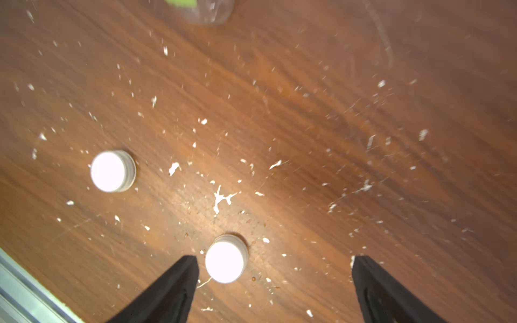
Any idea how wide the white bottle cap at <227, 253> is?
Approx. 3.9 cm
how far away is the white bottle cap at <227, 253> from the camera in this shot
Approx. 17.5 cm
